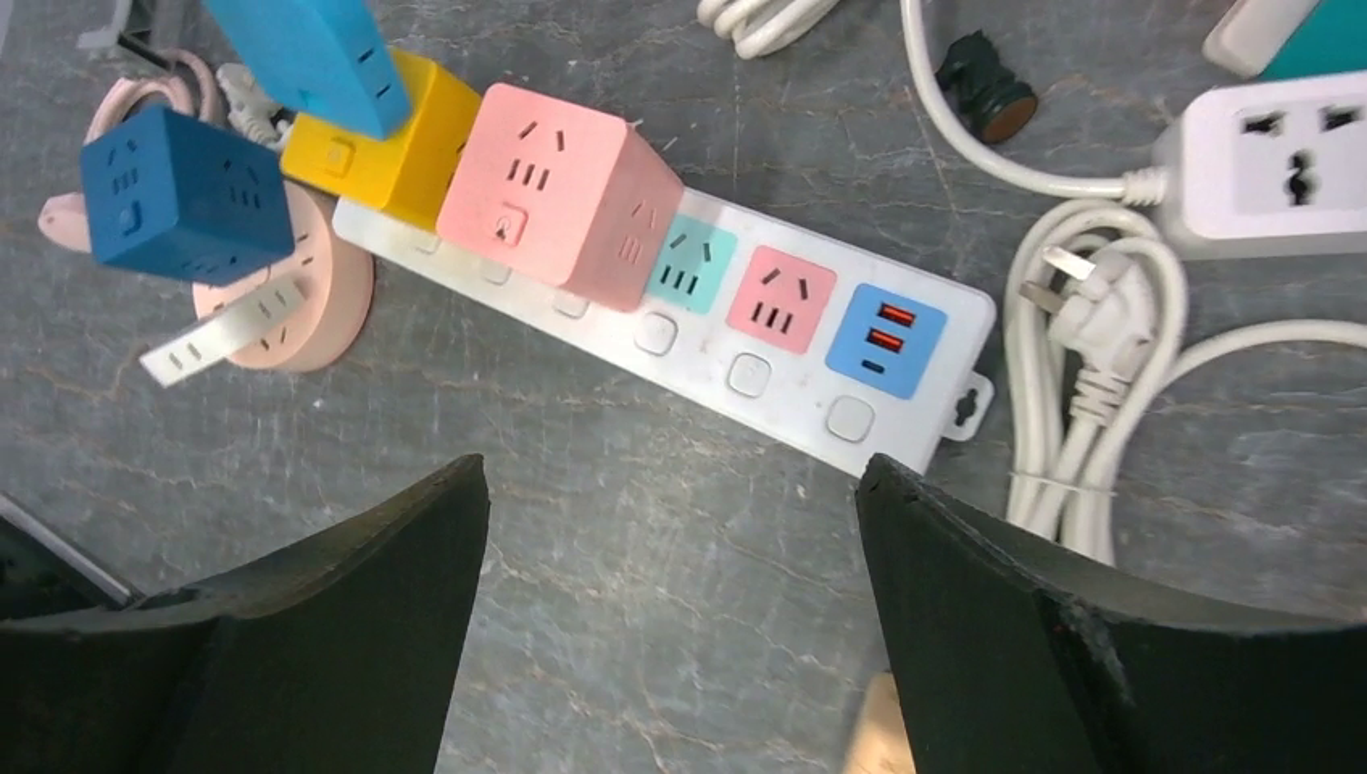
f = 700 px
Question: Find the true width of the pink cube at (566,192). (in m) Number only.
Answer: 0.078

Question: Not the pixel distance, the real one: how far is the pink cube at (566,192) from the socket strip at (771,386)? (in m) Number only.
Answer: 0.103

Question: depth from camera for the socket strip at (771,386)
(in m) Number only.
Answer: 0.267

